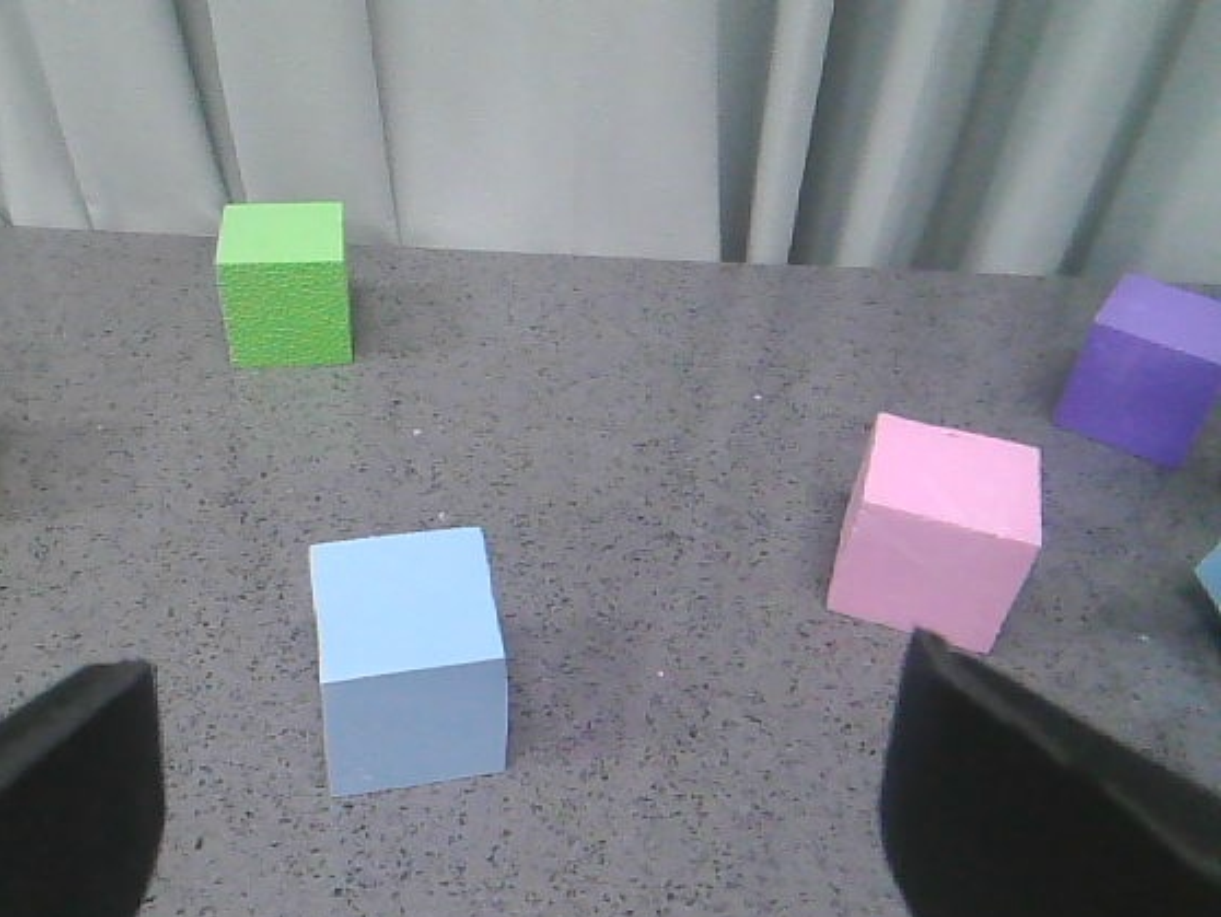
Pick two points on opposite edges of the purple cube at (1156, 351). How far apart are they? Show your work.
Actual size ≈ 8.0 cm
Edges: (1120, 446), (1181, 289)
Apparent size = sqrt((1181 - 1120)^2 + (446 - 289)^2) = 168 px
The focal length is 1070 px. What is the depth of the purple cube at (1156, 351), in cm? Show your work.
Depth = focal length * actual size / apparent size = 1070 * 8.0 / 168 = 51.0 cm
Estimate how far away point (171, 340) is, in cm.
56.4
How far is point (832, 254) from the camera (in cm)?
67.6
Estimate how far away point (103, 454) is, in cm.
49.2
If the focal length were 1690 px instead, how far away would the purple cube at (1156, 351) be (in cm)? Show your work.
Depth = focal length * actual size / apparent size = 1690 * 8.0 / 168 = 80.5 cm
